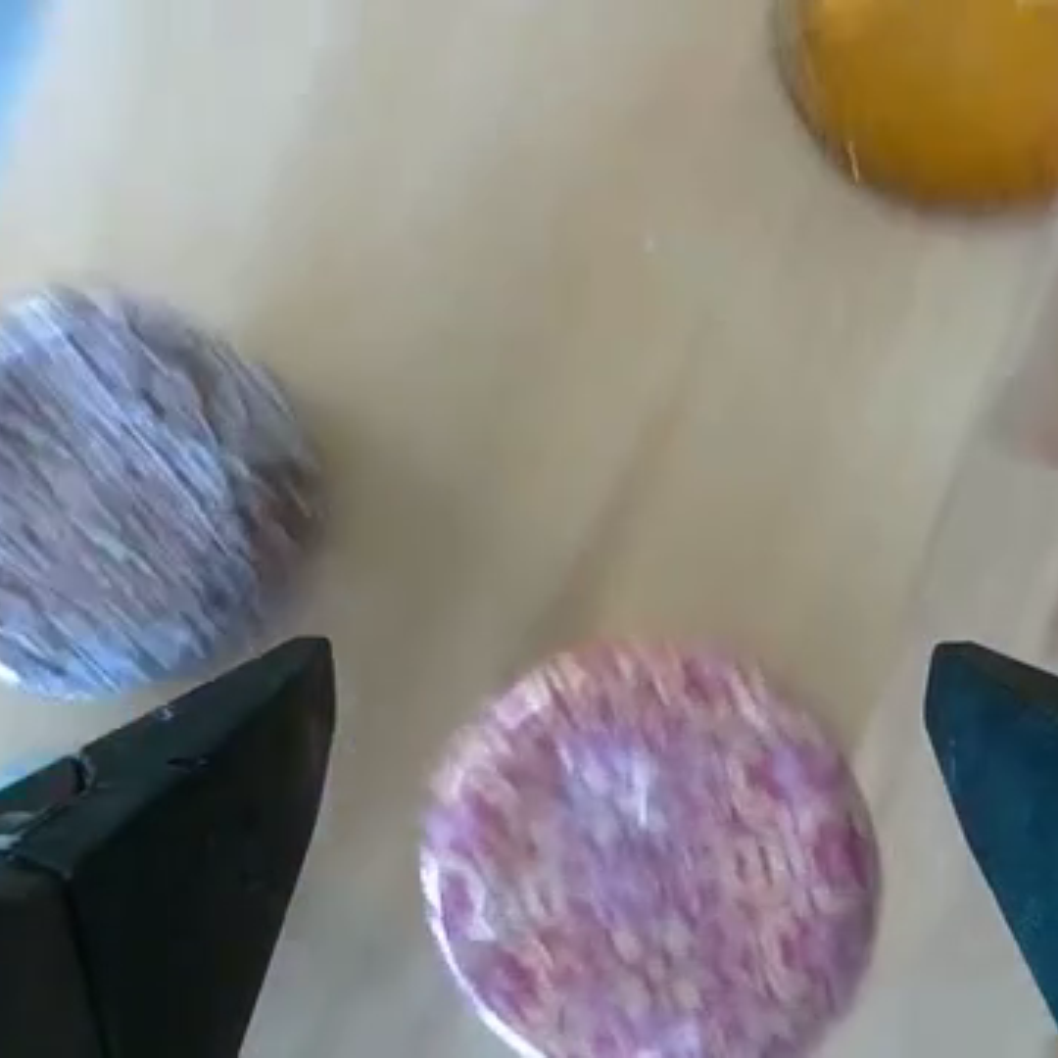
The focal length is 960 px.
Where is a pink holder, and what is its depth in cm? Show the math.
Pixel: (650, 818)
Edge pixels: (421, 850), (877, 850)
Size in pixels = 877 - 421 = 456 px
True size ≈ 5.9 cm
Distance from the camera = focal length * true size / size in pixels = 960 * 5.9 / 456 = 12.4 cm
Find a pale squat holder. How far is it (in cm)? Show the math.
Pixel: (110, 530)
Edge pixels: (7, 679), (201, 329)
Size in pixels = sqrt((201 - 7)^2 + (679 - 329)^2) = 400 px
True size ≈ 5.9 cm
Distance from the camera = focal length * true size / size in pixels = 960 * 5.9 / 400 = 14.2 cm
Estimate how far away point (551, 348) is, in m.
0.17
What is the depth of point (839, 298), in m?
0.16
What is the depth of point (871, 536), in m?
0.16
